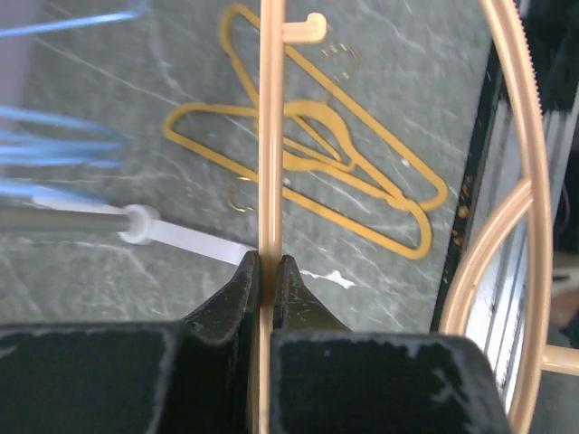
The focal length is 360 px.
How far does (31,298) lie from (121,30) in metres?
0.455

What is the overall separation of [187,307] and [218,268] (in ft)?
0.244

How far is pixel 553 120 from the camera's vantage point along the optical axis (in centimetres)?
42.8

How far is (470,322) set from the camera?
0.439 meters

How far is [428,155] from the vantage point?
1.505 ft

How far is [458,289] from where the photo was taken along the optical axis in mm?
141

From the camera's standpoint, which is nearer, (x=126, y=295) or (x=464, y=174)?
(x=464, y=174)

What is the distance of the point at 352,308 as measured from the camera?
468 millimetres

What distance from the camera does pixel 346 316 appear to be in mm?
469

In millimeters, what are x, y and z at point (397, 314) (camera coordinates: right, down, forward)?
(141, 123, 457)

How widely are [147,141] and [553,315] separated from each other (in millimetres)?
593

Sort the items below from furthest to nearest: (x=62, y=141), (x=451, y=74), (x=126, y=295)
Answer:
(x=62, y=141) > (x=126, y=295) > (x=451, y=74)

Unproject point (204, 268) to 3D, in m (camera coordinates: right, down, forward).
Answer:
(-0.122, 0.070, 0.511)

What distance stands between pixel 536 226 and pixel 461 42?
42.5 cm

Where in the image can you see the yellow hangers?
[340, 175]

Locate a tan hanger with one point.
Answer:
(269, 90)

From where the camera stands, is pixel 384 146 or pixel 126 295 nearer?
pixel 384 146

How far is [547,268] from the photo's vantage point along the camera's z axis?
0.424 ft

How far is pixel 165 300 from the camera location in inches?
20.49
